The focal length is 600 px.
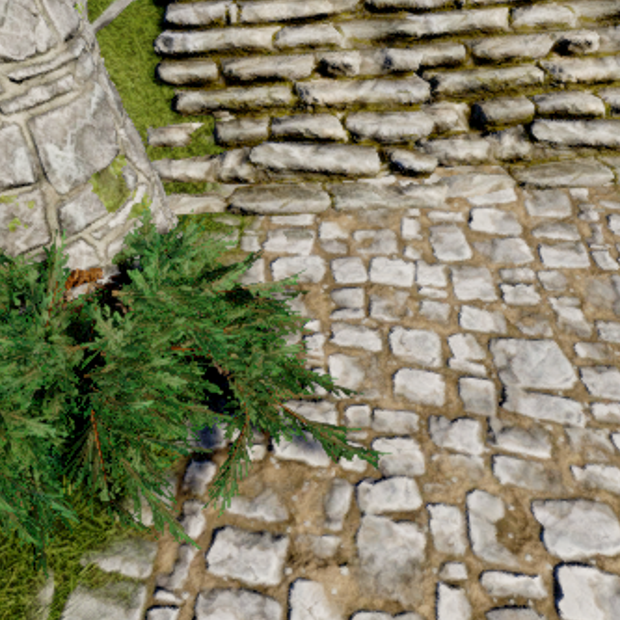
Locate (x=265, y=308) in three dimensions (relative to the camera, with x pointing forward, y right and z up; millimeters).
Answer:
(4080, -312, 37)

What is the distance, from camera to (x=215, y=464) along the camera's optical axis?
11.6 ft

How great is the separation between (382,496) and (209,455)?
99cm

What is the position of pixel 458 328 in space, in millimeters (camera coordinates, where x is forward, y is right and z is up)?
(4365, 1036, -95)

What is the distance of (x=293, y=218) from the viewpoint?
200 inches

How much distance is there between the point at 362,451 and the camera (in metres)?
3.41

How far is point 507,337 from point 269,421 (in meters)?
1.87

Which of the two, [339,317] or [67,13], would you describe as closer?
[67,13]

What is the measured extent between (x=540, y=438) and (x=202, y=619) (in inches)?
83.7

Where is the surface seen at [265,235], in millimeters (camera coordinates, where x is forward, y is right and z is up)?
(4962, -384, 647)

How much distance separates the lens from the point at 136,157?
4033 millimetres

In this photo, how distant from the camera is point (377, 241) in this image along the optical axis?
192 inches

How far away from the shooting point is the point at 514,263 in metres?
4.76

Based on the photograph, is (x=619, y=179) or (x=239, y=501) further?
(x=619, y=179)

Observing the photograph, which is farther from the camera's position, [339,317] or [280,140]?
[280,140]

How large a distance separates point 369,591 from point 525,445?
128 centimetres

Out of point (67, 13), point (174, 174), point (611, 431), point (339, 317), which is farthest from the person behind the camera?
point (174, 174)

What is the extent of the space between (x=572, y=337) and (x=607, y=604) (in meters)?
1.72

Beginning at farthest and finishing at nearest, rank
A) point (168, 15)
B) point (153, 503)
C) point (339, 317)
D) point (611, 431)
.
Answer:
point (168, 15)
point (339, 317)
point (611, 431)
point (153, 503)

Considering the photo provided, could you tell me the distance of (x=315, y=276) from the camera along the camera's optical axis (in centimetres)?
464

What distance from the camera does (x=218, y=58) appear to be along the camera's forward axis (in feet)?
18.4

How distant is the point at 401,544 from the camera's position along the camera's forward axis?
3306mm

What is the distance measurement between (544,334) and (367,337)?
1.24m
